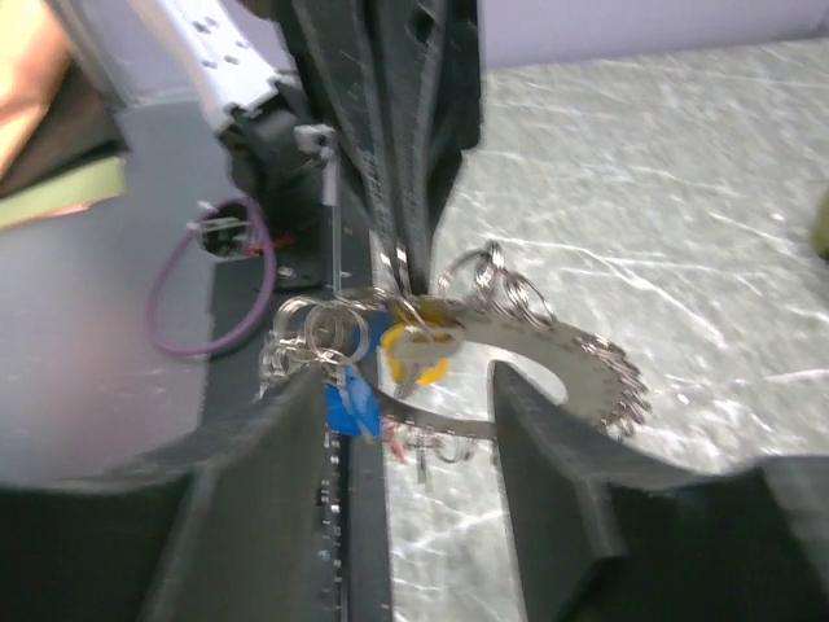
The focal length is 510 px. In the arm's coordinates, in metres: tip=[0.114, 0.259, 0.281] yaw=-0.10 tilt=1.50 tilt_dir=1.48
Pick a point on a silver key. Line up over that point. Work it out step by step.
Silver key: at (419, 349)
Where the gripper would land: (437, 553)
Error right in the picture ≈ 0.002 m
Error up in the picture ≈ 0.016 m
Picture right, in the arm's axes = (cos(yaw), sin(yaw)) = (cos(-0.10), sin(-0.10)) = (0.995, -0.100)
Picture up, in the arm's axes = (-sin(yaw), cos(yaw)) = (0.100, 0.995)
Move = error right × picture right + error up × picture up = 0.002 × (0.995, -0.100) + 0.016 × (0.100, 0.995) = (0.004, 0.016) m
Target = tip + move = (0.114, 0.259) + (0.004, 0.016) = (0.118, 0.275) m
Length of the move = √(0.004² + 0.016²) = 0.016 m
Lined up already (within 0.02 m)? 0.016 < 0.02, so yes
